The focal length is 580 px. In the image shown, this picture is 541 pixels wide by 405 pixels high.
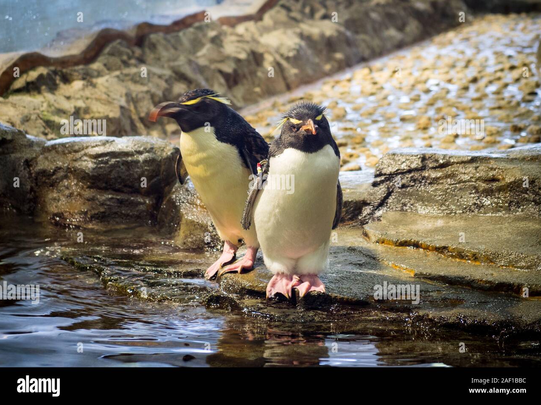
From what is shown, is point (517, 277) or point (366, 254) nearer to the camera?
point (517, 277)

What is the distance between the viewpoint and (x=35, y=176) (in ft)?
17.7

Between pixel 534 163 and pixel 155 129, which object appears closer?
pixel 534 163

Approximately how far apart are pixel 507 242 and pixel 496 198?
74 cm

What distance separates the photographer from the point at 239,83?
31.9 ft

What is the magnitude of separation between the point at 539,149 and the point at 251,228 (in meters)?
2.51

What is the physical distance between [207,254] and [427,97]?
584cm

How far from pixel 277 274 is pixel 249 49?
24.1ft

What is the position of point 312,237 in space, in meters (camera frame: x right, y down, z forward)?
(0.24, 0.21, 3.36)

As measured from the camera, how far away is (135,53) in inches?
348

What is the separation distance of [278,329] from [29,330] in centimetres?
130

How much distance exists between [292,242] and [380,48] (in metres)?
9.96

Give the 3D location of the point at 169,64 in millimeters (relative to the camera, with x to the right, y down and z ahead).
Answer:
(-1570, -2138, 8979)

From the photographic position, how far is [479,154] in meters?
4.68

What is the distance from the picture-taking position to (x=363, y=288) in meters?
3.40

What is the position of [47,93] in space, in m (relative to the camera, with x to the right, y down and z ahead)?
(-2.81, -1.37, 7.30)

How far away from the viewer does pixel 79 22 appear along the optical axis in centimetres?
837

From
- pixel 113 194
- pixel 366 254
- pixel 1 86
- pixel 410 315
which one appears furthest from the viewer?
pixel 1 86

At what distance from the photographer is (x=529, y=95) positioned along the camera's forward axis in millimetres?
8493

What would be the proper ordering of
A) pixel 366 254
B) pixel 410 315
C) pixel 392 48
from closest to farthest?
pixel 410 315 → pixel 366 254 → pixel 392 48

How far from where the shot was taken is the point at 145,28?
9285 mm

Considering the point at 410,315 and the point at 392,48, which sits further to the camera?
the point at 392,48

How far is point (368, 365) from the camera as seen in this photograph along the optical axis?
2.64m
